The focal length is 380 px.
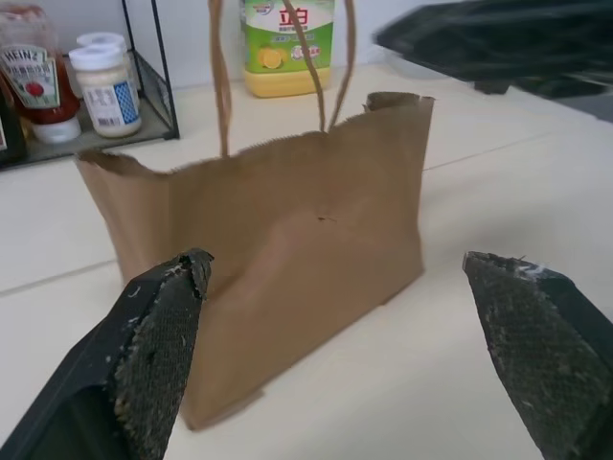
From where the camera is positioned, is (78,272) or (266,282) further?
(78,272)

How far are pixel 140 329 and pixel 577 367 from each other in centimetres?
7.3

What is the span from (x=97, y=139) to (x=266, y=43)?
27.3 cm

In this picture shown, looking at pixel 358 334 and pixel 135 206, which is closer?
pixel 135 206

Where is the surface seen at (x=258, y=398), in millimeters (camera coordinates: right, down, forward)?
(-28, 100, 226)

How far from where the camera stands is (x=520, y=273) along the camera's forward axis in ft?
0.258

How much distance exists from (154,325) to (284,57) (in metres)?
0.579

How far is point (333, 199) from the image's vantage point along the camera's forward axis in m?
0.226

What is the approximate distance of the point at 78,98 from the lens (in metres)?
0.495

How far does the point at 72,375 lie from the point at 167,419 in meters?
0.021

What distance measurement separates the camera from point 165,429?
0.070 m

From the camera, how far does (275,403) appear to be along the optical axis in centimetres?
22.3

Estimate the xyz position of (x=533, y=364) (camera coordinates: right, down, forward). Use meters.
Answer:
(0.044, 0.026, 0.072)

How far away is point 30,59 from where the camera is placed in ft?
1.337

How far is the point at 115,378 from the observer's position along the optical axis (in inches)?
2.23

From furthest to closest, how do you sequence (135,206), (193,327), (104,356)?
(135,206)
(193,327)
(104,356)

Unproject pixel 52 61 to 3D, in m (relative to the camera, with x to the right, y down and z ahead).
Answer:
(-0.283, -0.191, 0.421)

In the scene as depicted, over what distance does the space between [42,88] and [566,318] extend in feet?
1.739

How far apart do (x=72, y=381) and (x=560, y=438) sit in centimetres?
8.2

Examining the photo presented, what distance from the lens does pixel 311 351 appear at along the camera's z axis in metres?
0.251

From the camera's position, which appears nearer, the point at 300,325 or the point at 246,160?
the point at 246,160

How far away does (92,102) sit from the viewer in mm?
449

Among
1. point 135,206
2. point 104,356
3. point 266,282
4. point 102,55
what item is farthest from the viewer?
point 102,55
